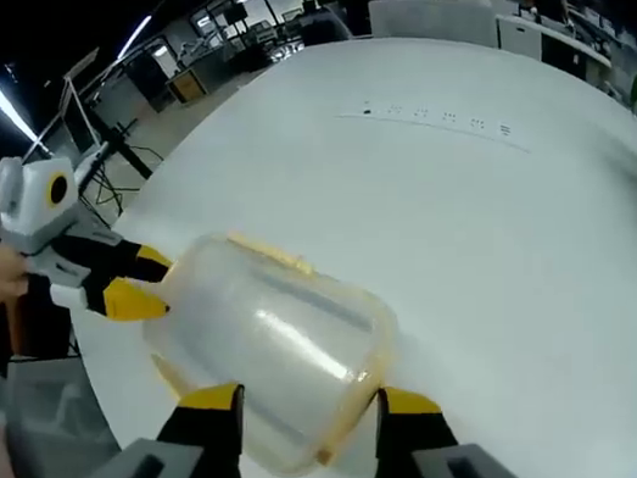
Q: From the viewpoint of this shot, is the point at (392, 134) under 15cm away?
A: No
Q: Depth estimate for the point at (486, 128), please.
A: 28.0cm
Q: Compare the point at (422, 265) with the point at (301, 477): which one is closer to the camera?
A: The point at (301, 477)
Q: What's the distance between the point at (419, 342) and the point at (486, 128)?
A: 30.5cm
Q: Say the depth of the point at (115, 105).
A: 326.0cm
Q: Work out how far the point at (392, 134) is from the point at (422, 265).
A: 20.0cm
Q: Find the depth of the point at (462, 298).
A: 17.8cm
